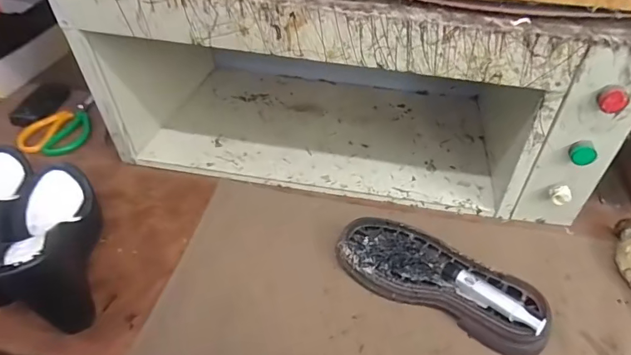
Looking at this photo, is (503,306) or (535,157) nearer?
(503,306)

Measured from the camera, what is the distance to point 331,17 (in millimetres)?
442

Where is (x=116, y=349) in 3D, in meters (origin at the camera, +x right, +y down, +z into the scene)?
(-0.210, 0.183, 0.467)

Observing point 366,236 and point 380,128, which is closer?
point 366,236

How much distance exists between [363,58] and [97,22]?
0.31 metres

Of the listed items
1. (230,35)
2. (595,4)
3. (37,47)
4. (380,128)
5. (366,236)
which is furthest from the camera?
(37,47)

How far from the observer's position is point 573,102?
0.44 meters

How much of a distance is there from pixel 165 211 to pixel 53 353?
0.686 ft

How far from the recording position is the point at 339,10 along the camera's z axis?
1.432ft

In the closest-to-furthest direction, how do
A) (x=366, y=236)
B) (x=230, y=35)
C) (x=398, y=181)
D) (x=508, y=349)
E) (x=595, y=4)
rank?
(x=595, y=4) → (x=508, y=349) → (x=230, y=35) → (x=366, y=236) → (x=398, y=181)

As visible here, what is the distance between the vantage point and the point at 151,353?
46.3 cm

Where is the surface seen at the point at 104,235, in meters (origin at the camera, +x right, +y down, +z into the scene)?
(-0.275, 0.076, 0.576)

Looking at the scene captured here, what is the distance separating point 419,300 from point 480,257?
124mm

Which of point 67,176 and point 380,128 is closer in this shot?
point 67,176

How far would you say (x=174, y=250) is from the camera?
565 mm

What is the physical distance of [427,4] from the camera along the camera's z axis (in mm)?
436

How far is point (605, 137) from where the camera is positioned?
18.13 inches

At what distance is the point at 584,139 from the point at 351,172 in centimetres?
31.6

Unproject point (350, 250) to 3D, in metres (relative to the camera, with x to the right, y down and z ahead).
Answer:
(0.044, 0.090, 0.516)

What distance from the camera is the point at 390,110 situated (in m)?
0.76

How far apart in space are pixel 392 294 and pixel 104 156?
19.27 inches

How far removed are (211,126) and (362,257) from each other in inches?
14.23

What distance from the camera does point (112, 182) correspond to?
0.64 meters
